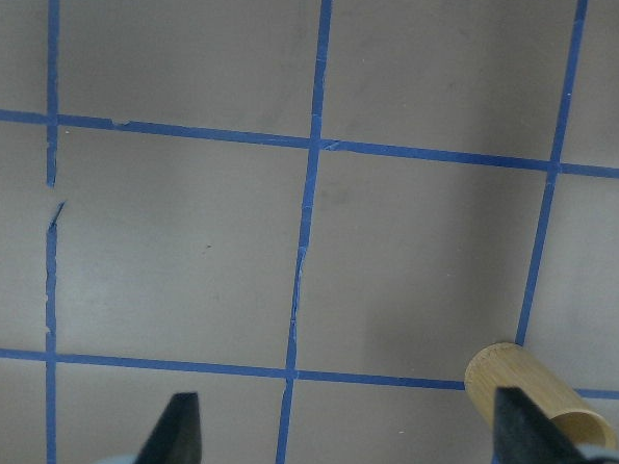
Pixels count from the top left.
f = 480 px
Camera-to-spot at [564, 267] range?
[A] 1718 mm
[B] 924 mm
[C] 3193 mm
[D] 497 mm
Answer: D
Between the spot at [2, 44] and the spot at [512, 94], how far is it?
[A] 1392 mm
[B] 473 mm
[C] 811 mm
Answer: B
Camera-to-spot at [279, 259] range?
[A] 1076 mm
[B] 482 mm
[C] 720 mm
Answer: B
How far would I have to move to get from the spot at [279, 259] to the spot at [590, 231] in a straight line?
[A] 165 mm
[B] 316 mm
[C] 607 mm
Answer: B
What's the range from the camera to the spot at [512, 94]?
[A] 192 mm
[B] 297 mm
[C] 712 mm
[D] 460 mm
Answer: D
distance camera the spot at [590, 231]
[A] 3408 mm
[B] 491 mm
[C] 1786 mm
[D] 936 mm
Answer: B
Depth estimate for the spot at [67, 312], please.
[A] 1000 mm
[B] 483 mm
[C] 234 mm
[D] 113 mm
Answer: B
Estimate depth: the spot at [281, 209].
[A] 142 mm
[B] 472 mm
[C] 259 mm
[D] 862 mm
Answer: B
